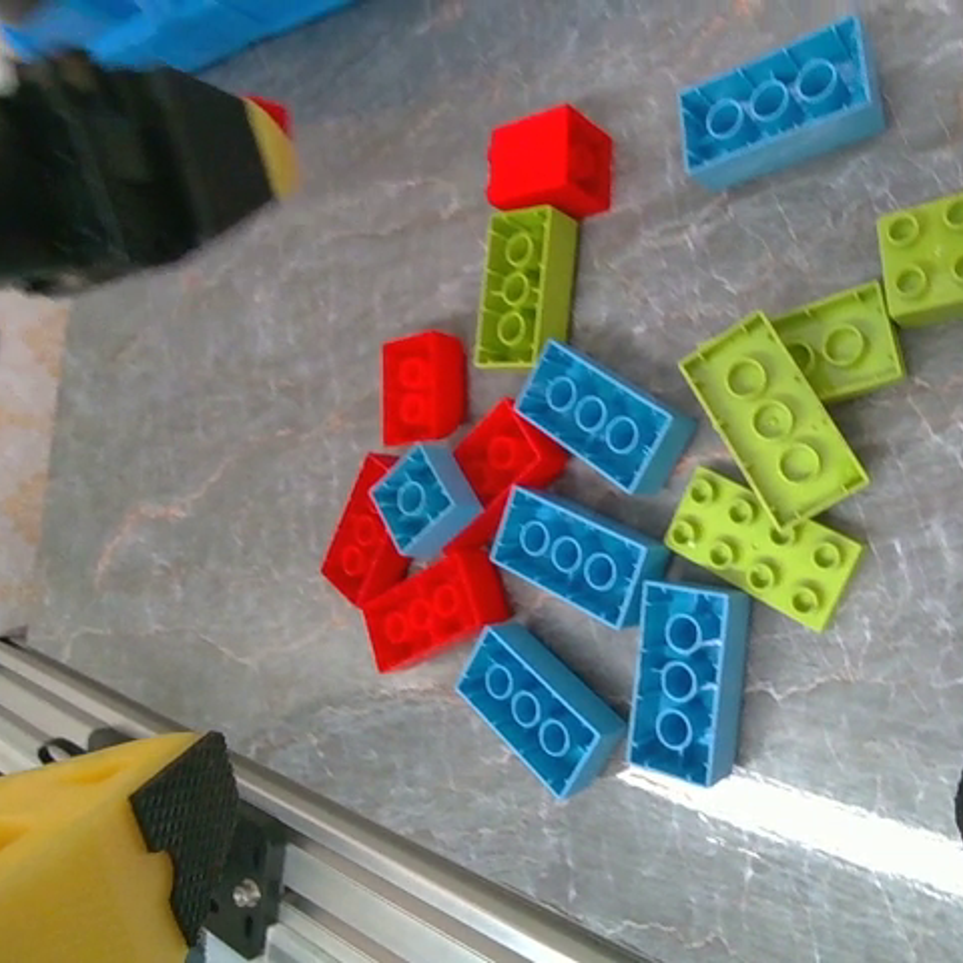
Prompt: Which direction, right or left from the camera's perspective, does the longer lime green brick at (795, 570) travel if someone pushes it directly toward the light blue brick at (518, 687)?
Response: Left.

Prompt: Suppose the planner mirrors the frame horizontally. Which side, right or left, holds the longer lime green brick at (795, 570)?
Response: Left.

Prompt: After an up-down flip of the picture, where would the light blue brick at (518, 687) sit relative to the small lime green brick at (941, 259): left or right?
Response: Left.

Prompt: Relative to the small lime green brick at (941, 259), is steering to the right a move toward or away from it?
Response: Toward.

Prompt: With y measured upward from the image's bottom edge, is the y of the longer lime green brick at (795, 570) greater than the y of the small lime green brick at (941, 259)?
Response: No.

